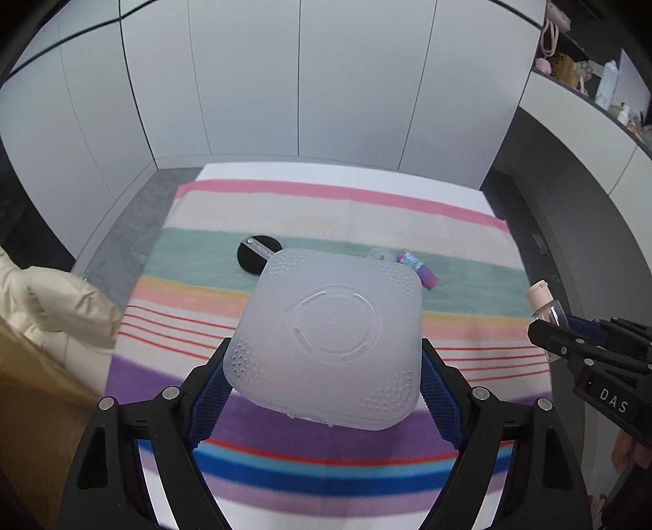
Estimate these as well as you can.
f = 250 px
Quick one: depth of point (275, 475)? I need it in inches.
6.5 inches

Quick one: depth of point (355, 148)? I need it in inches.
39.6 inches

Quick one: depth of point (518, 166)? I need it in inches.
50.7 inches

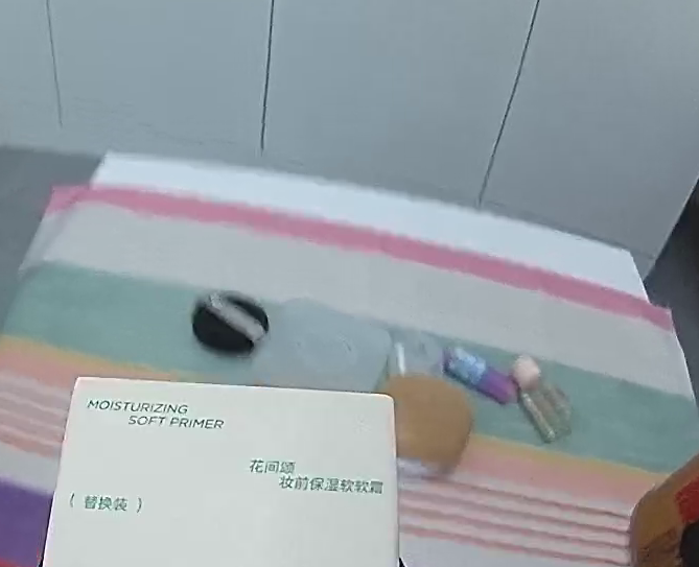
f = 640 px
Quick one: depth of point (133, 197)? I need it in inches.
21.6 inches

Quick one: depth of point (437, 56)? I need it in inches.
45.7 inches

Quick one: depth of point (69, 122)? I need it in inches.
52.8 inches

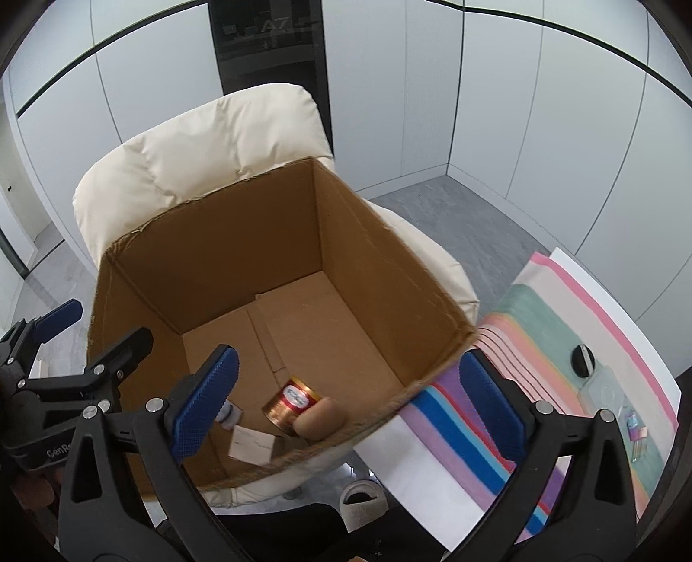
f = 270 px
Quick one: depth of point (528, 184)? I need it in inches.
39.6 inches

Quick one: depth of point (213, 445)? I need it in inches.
10.9 inches

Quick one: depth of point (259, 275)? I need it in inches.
15.6 inches

